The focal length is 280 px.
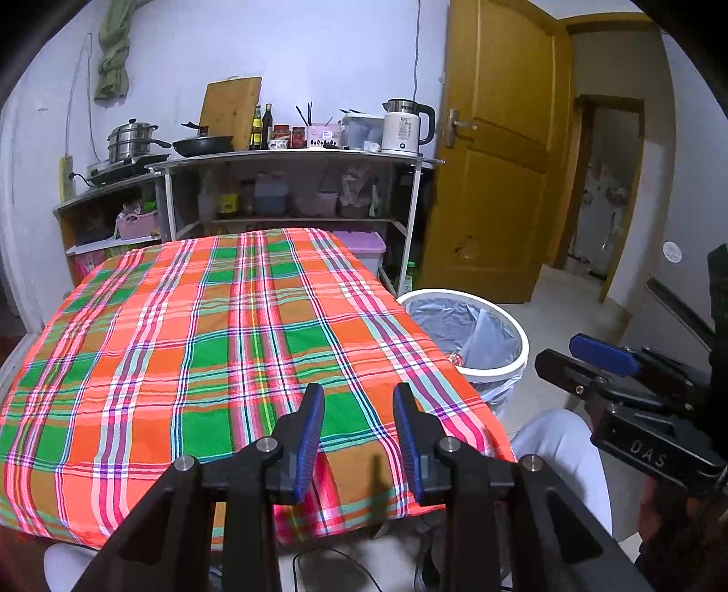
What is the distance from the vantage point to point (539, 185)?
116.4cm

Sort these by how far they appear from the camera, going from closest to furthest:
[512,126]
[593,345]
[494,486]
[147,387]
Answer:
1. [494,486]
2. [593,345]
3. [147,387]
4. [512,126]

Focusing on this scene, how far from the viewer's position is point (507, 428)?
818 mm

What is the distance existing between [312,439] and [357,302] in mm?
294

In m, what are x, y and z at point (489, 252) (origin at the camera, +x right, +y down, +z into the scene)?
(0.685, -0.348, 1.352)

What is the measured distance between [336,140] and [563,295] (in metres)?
2.016

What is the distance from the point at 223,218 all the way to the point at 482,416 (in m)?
1.382

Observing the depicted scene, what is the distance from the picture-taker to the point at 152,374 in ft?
0.729

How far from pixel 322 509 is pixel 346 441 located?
57 millimetres

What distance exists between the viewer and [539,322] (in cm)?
142.6

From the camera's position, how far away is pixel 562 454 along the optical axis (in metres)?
0.246

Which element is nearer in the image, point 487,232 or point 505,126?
point 505,126

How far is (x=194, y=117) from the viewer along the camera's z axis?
0.994 metres

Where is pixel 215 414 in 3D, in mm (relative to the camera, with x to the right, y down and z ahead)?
(-120, 80, 198)

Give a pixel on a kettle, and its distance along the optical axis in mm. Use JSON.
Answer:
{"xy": [403, 128], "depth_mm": 865}

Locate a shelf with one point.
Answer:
(291,157)

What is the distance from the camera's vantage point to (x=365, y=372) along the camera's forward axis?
0.869ft

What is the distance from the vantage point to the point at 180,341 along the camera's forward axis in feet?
0.891

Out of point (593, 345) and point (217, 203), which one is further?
point (217, 203)

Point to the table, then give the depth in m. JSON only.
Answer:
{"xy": [191, 346], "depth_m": 0.268}
